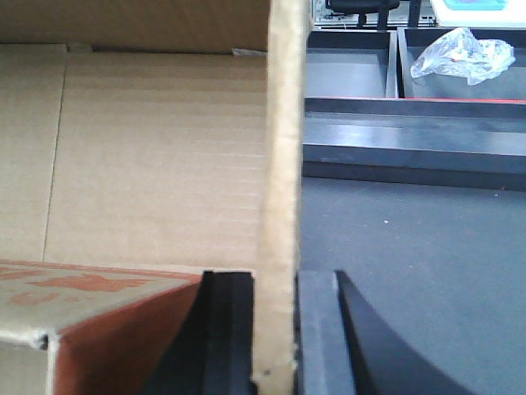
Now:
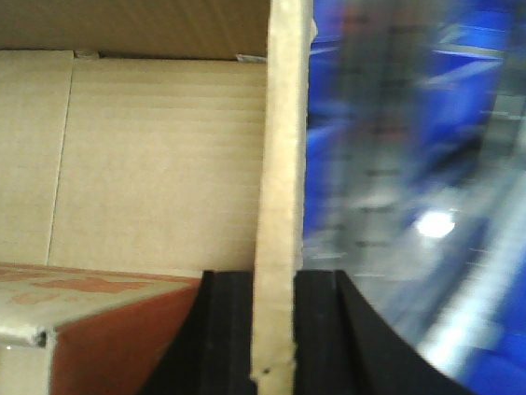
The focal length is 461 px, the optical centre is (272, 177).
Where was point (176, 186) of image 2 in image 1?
[175, 182]
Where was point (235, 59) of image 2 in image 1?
[231, 53]
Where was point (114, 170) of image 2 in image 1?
[111, 166]
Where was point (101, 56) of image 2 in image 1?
[94, 50]
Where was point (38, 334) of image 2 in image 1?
[40, 338]
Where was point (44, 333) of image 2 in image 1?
[46, 337]
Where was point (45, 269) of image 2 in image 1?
[42, 265]
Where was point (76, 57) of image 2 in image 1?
[69, 51]
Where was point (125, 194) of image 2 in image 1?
[123, 190]
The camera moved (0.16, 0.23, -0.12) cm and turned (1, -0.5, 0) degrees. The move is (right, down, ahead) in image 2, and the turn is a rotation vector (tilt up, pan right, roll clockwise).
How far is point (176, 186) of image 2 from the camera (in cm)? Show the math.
In image 1: (175, 182)
Lens distortion: small
Without the rotation = (175, 182) rotated by (-1, 0.5, 0) degrees = (179, 190)
Parallax in y = 190 - 186 = 4 px, too small to triangulate
Depth by eye ≈ 27.2 cm
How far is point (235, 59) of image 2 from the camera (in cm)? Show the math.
In image 1: (231, 53)
Lens distortion: small
Without the rotation = (231, 53) rotated by (-1, 0.5, 0) degrees = (235, 62)
Parallax in y = 62 - 59 = 3 px, too small to triangulate
Depth by eye ≈ 28.0 cm
